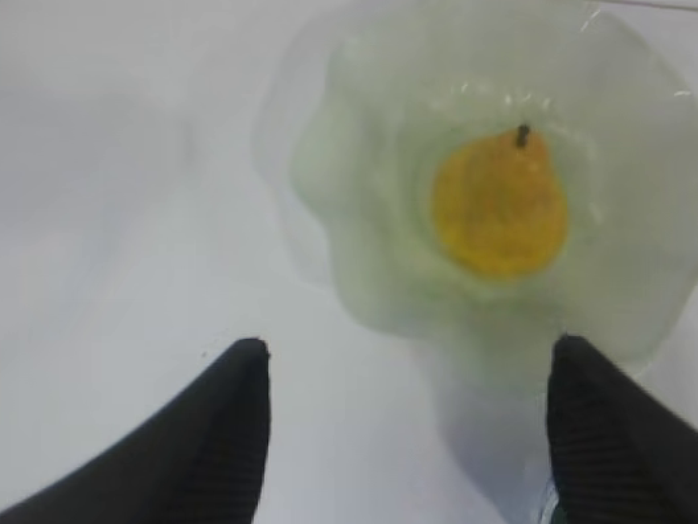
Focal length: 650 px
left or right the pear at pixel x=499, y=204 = right
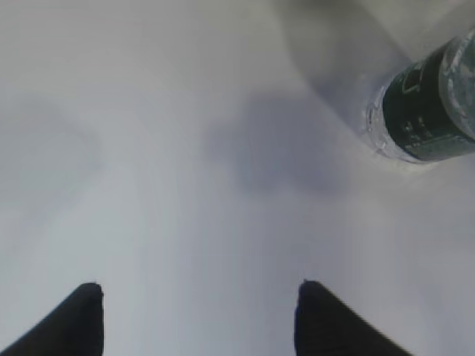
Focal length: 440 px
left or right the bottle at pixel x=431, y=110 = right
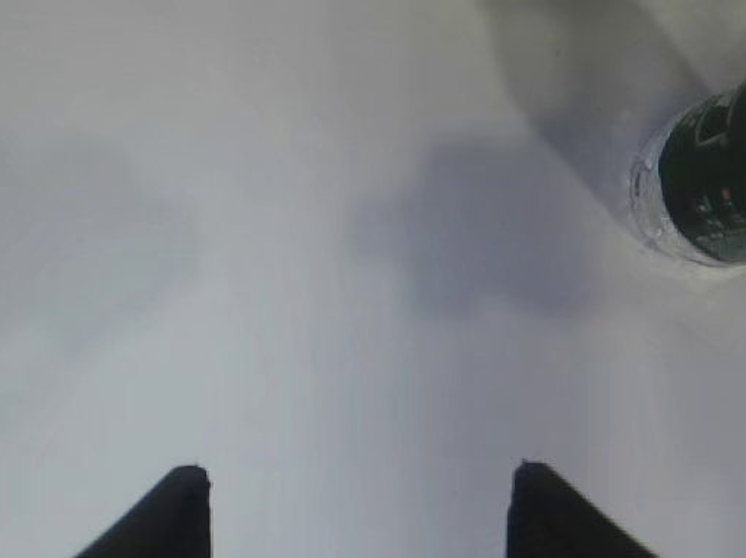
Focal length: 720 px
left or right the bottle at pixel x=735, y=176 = right
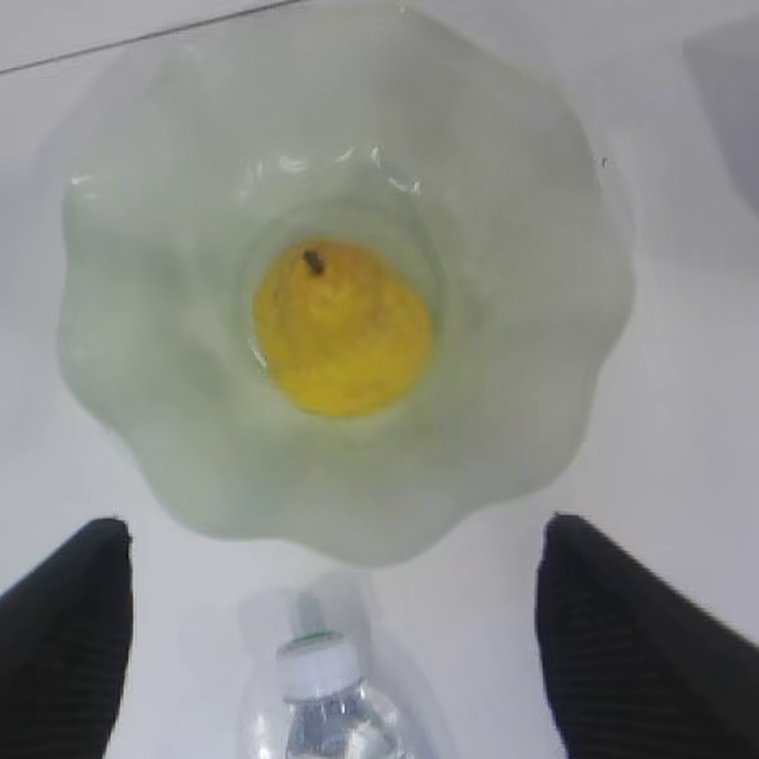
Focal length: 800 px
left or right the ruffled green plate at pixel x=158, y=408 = left
